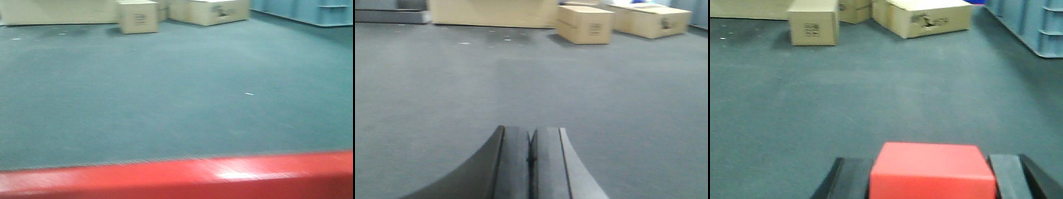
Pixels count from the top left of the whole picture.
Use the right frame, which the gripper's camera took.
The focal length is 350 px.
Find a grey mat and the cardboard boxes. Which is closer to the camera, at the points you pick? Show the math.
Grey mat: pixel (913, 104), depth ≈ 69.7 cm
Cardboard boxes: pixel (813, 20), depth ≈ 91.7 cm
Comparison: 69.7 < 91.7
Answer: grey mat
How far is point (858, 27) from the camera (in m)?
1.11
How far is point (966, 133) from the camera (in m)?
0.61
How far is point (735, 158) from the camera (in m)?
0.53
